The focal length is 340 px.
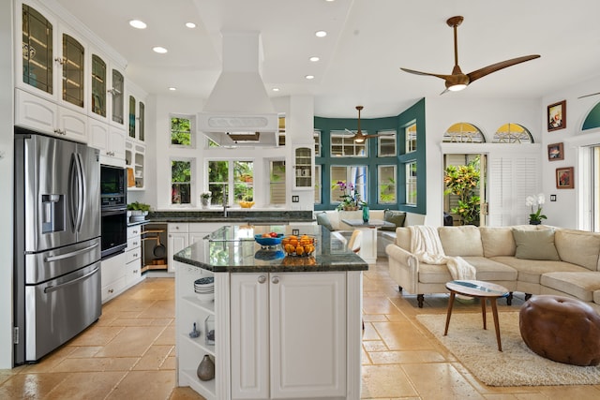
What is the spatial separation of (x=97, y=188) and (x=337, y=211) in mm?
4781

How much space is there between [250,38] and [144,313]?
10.3 ft

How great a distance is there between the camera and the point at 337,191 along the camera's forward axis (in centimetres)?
798

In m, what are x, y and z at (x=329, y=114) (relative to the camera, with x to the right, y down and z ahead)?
(0.66, -1.92, 7.54)

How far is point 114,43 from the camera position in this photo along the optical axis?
3.81 metres

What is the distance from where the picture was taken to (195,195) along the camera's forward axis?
20.0ft

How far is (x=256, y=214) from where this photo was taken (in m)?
5.98

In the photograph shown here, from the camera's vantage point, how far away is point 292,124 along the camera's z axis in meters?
6.00

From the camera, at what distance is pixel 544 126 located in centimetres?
629

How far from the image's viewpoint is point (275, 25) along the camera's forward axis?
311 centimetres

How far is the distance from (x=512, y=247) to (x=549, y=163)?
2.78 meters

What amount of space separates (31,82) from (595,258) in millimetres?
5901

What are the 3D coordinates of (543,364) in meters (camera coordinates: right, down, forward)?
(1.87, 1.27, 2.58)

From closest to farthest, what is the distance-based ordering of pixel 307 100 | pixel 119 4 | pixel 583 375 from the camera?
1. pixel 583 375
2. pixel 119 4
3. pixel 307 100

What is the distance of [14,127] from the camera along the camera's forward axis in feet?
8.61

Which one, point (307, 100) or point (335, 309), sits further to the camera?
point (307, 100)

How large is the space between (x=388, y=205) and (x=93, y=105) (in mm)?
6180

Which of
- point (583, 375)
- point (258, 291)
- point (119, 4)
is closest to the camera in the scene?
point (258, 291)

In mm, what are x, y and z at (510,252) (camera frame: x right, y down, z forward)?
(2805, 700, 4473)

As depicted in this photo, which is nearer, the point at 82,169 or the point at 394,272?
the point at 82,169

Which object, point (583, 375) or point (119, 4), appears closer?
point (583, 375)

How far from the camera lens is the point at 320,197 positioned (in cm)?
785

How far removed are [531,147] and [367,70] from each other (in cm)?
382
